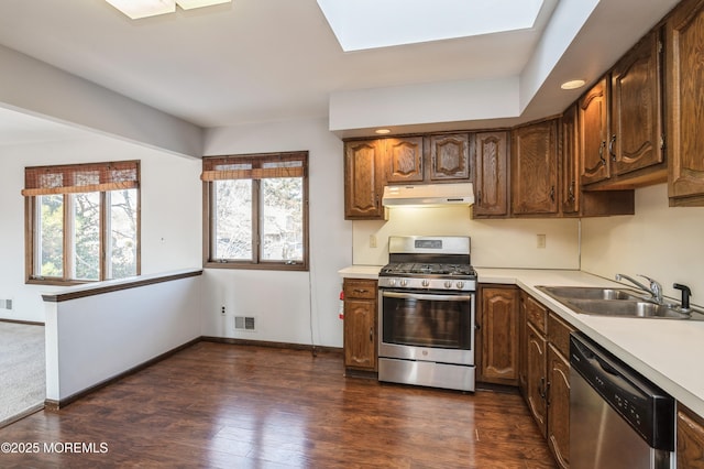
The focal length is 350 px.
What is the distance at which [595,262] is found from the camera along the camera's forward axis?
9.63 ft

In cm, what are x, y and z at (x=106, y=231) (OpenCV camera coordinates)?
(-328, -4, 464)

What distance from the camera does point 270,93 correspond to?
3.16m

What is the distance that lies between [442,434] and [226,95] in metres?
3.27

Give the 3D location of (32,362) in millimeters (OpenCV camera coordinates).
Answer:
(-3228, 1295, 3518)

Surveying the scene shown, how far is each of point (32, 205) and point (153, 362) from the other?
3.41m

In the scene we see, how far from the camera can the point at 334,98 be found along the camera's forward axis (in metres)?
3.16

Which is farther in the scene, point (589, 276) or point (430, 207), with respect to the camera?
point (430, 207)

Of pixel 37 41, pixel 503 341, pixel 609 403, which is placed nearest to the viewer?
pixel 609 403

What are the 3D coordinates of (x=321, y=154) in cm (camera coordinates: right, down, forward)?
(-34, -89, 387)

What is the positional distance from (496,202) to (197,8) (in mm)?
2649

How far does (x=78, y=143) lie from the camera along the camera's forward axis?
4.68 m

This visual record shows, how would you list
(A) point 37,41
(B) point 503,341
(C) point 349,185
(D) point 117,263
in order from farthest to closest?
(D) point 117,263 → (C) point 349,185 → (B) point 503,341 → (A) point 37,41

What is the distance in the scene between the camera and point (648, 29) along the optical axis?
1576 millimetres

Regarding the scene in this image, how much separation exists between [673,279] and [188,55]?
11.0 ft

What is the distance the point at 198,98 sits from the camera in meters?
3.27

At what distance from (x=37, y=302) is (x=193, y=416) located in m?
4.04

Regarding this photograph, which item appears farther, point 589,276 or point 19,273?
point 19,273

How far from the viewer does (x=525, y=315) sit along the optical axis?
2623mm

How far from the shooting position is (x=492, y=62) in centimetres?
256

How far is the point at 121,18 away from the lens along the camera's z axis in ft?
6.57

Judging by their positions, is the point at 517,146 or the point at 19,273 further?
the point at 19,273

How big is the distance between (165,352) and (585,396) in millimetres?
3764
